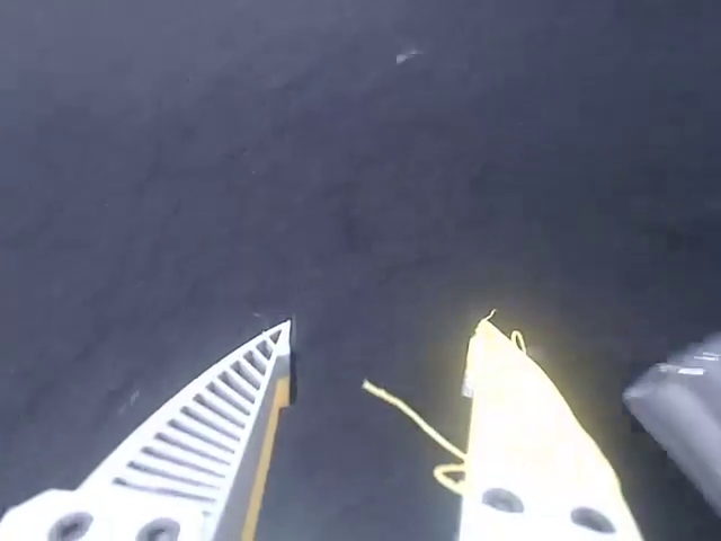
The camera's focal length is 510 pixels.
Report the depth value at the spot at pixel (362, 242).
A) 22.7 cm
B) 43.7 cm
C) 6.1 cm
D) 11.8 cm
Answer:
A) 22.7 cm
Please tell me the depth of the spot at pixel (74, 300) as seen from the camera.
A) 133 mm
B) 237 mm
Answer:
B) 237 mm
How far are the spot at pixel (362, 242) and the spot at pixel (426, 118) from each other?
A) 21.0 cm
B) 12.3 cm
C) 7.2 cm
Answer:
C) 7.2 cm
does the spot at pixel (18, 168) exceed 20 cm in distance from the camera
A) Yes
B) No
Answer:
A) Yes
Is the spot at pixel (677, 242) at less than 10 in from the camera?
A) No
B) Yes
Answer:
B) Yes
